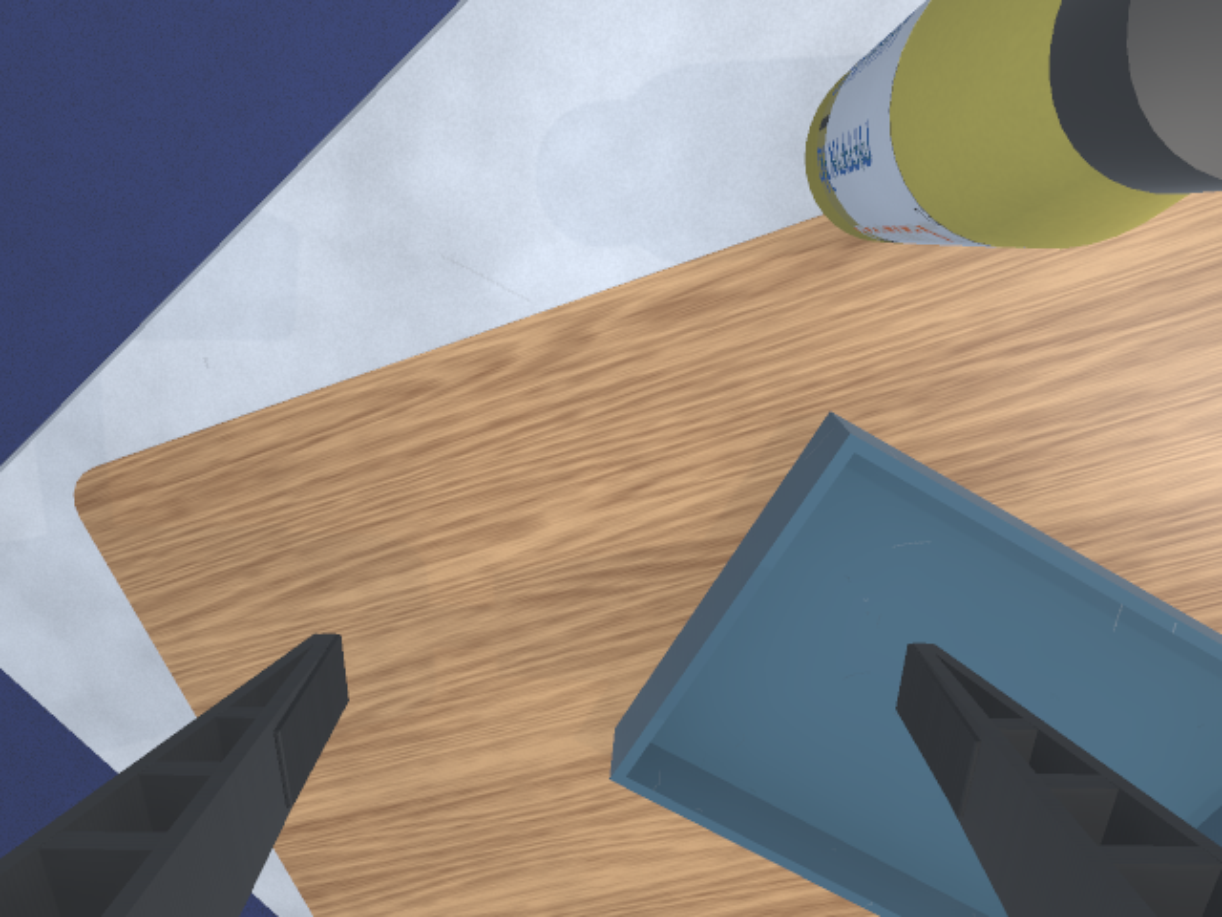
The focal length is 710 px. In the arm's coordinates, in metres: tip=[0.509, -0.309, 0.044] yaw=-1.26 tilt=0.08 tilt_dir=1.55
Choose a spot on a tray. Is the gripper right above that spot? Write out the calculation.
Tray: pixel (831, 665)
Going straight down, the gripper lands at: (638, 528)
Error right in the image ≈ 0.059 m
Error up in the image ≈ -0.039 m
Image right, in the arm's axes = (cos(yaw), sin(yaw)) = (cos(-1.26), sin(-1.26)) = (0.306, -0.952)
Image up, in the arm's axes = (-sin(yaw), cos(yaw)) = (0.952, 0.306)
Move = error right × image right + error up × image up = 0.059 × (0.306, -0.952) + (-0.039) × (0.952, 0.306) = (-0.019, -0.068) m
Target = tip + move = (0.509, -0.309) + (-0.019, -0.068) = (0.490, -0.377) m
Length of the move = √((-0.019)² + (-0.068)²) = 0.071 m
Lined up (within 0.02 m)? 0.071 ≥ 0.02, so no
